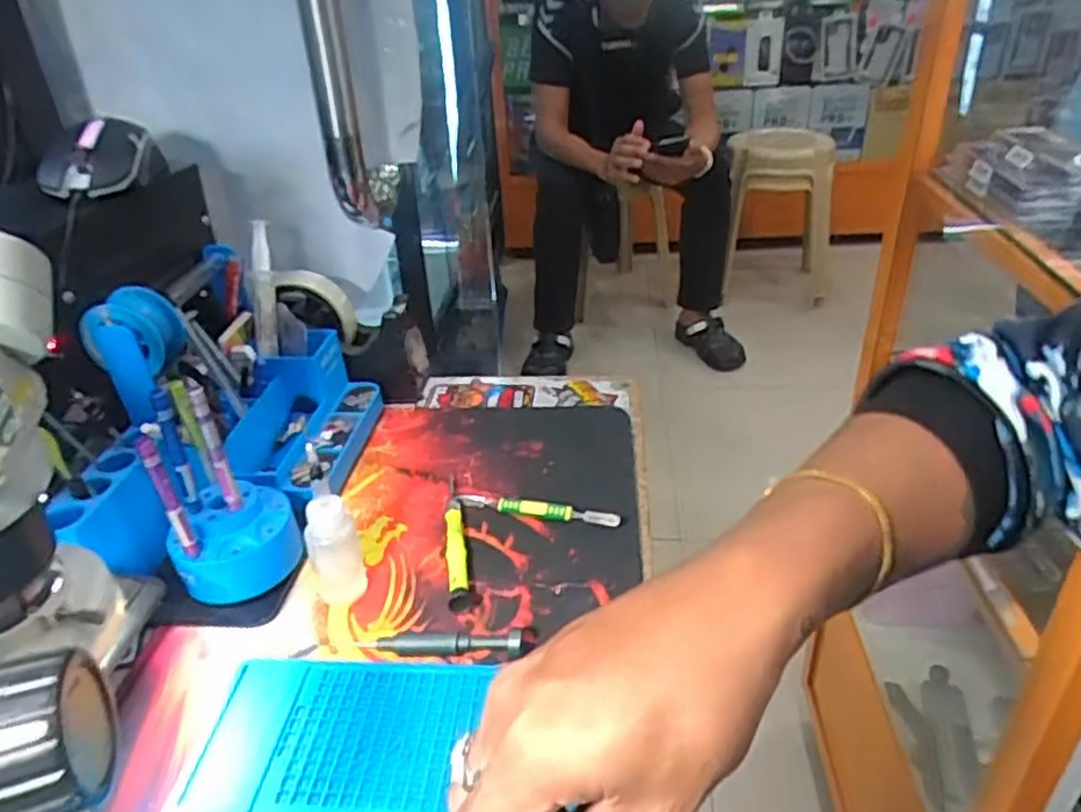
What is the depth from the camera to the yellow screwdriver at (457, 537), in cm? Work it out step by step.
Edge pixels: (450, 479), (461, 610)
Physical span across the view ≈ 8.9 cm
Apparent span = √((461 - 450)² + (610 - 479)²) = 131 px
Focal length ≈ 770 px
Distance = focal length × physical span / apparent span = 770 × 8.9 / 131 = 52.3 cm
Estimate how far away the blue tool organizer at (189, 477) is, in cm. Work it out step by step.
Edge pixels: (230, 248), (69, 542)
Physical span across the view ≈ 23.4 cm
Apparent span = √((230 - 69)² + (542 - 248)²) = 335 px
Distance = focal length × physical span / apparent span = 770 × 23.4 / 335 = 53.8 cm
